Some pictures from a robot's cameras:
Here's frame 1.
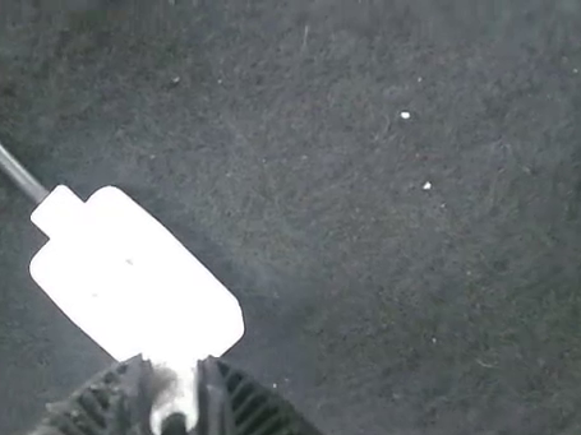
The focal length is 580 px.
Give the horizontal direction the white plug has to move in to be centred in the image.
right
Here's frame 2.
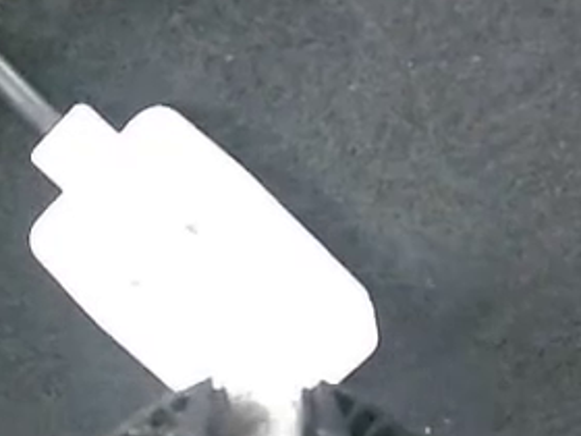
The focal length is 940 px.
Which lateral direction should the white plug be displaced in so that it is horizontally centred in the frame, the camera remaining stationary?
right
